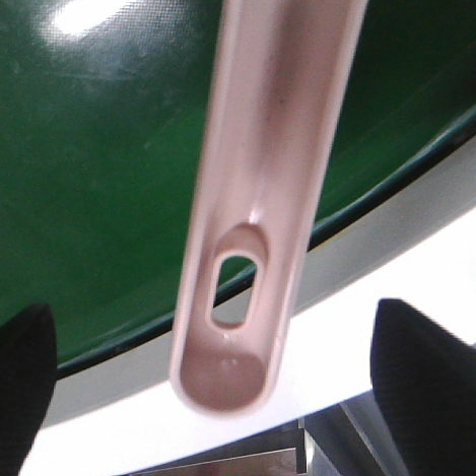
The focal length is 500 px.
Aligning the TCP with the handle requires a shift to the right.
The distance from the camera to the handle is 0.116 m.
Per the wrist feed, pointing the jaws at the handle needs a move up.
